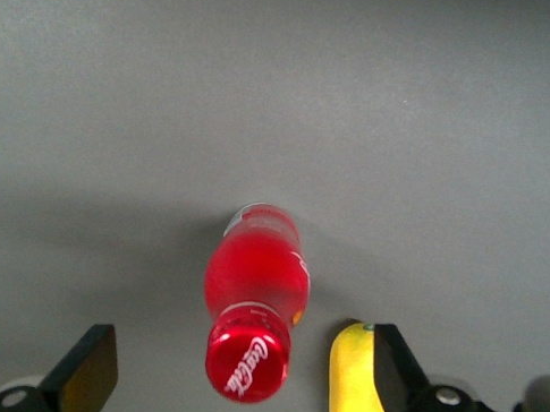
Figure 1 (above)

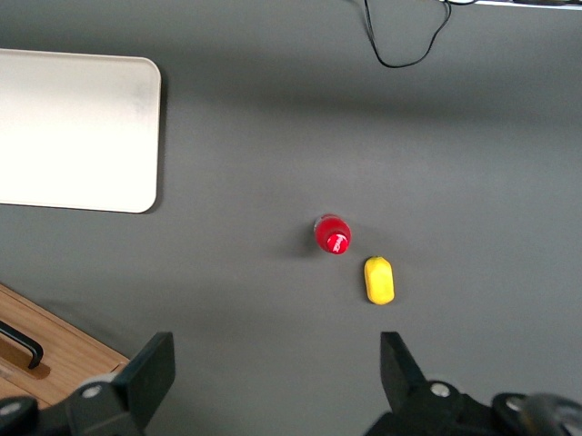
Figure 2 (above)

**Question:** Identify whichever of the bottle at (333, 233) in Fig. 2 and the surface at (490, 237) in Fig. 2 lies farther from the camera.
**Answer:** surface at (490, 237) in Fig. 2

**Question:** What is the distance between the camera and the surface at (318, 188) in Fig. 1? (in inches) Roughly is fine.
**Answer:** 12

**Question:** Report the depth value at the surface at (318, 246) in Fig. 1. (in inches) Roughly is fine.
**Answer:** 13

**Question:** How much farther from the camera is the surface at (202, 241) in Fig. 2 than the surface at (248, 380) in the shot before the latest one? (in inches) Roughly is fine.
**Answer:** 19

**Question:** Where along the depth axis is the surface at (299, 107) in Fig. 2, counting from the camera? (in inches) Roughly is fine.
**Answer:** 24

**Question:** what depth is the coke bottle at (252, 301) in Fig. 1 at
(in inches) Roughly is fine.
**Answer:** 6

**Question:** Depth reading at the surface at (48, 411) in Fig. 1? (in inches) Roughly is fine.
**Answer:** 4

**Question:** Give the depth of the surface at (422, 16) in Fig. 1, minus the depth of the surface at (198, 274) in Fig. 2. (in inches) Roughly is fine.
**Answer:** -13

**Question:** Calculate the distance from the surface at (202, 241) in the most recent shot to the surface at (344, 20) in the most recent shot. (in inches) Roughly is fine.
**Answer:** 18

